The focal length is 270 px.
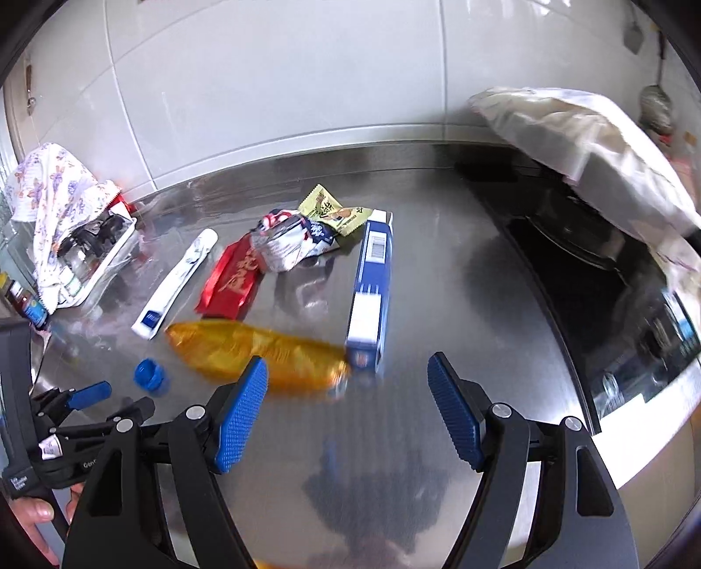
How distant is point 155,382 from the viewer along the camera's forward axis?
0.197m

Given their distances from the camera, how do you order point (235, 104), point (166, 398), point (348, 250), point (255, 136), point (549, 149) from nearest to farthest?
point (549, 149) < point (166, 398) < point (348, 250) < point (235, 104) < point (255, 136)

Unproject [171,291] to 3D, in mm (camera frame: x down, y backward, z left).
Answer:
(4, -280, 221)

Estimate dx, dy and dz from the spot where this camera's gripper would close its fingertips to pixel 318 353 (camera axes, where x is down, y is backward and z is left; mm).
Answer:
(15, -77, 26)

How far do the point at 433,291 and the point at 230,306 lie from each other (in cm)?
19.7

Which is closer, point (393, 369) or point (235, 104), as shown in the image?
point (393, 369)

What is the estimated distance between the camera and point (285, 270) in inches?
11.37

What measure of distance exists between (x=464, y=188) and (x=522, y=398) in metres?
0.332

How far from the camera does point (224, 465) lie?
6.1 cm

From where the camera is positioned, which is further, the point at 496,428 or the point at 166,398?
the point at 166,398

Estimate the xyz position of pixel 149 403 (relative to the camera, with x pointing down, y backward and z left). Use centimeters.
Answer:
(10.2, -17.2, 17.7)

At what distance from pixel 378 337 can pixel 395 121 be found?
0.382 metres

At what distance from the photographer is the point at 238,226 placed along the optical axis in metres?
0.369

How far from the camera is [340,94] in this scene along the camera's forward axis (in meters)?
0.351

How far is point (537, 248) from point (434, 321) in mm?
175

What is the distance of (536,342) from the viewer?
0.635 ft

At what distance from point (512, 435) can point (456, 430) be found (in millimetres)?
24

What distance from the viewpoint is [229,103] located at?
343 millimetres

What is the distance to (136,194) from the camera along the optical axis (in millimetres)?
442

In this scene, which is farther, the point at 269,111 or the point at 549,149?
the point at 269,111

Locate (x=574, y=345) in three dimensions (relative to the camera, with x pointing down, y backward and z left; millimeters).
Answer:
(52, -178, -204)

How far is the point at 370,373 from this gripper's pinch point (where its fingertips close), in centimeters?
7.7

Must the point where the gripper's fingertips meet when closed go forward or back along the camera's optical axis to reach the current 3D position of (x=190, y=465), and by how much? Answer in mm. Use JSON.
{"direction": "back", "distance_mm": 80}

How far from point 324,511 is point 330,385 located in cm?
9.5

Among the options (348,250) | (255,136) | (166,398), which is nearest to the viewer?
(166,398)

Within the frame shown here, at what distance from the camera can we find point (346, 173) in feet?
1.462

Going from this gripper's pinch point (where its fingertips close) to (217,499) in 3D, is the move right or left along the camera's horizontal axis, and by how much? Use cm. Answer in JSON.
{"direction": "left", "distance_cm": 3.2}
